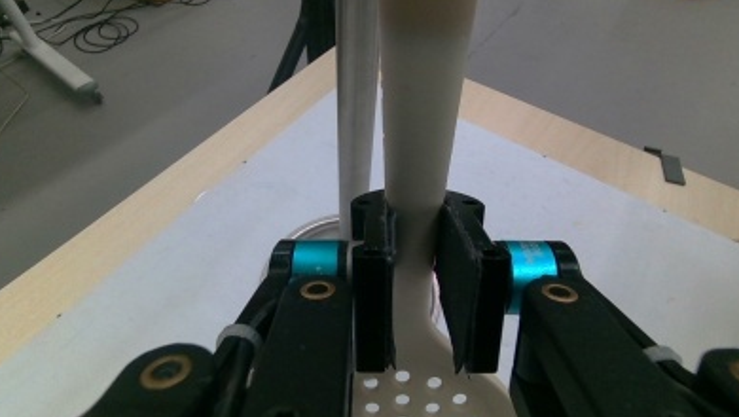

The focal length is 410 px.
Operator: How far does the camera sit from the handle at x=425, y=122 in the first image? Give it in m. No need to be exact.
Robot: 0.08 m.
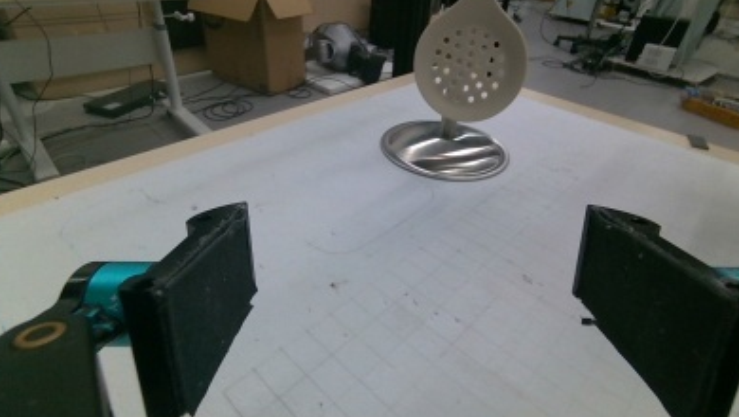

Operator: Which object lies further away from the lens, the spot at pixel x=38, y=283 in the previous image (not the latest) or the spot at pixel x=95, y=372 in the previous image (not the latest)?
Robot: The spot at pixel x=38, y=283 in the previous image (not the latest).
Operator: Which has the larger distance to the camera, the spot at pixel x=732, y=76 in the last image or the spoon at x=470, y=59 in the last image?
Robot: The spot at pixel x=732, y=76 in the last image.
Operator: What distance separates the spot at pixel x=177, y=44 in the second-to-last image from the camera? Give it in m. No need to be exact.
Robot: 1.65 m.
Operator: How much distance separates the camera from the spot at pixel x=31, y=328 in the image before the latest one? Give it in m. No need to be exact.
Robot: 0.31 m.
